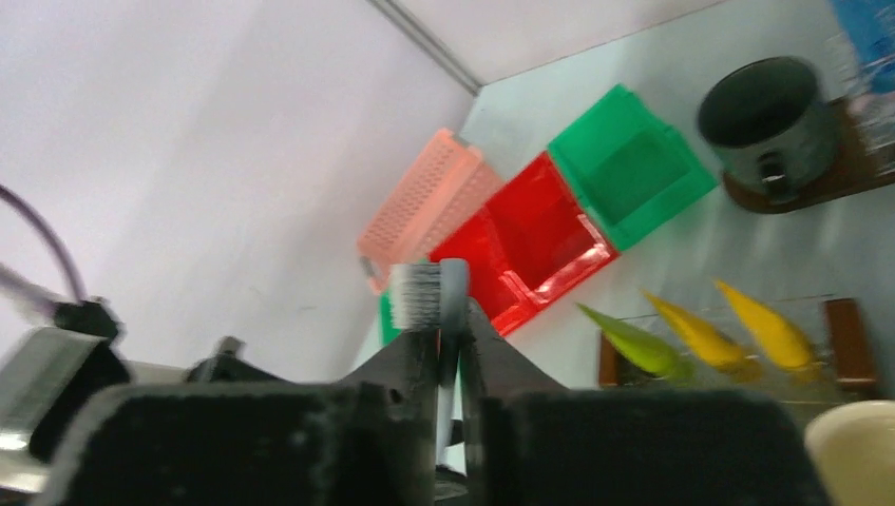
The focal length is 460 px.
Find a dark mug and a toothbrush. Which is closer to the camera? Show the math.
Dark mug: pixel (765, 120), depth ≈ 41.4 cm
Toothbrush: pixel (430, 285), depth ≈ 10.9 cm
Comparison: 10.9 < 41.4
Closer to the camera: toothbrush
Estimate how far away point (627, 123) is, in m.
0.585
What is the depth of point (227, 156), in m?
0.770
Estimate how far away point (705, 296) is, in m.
0.443
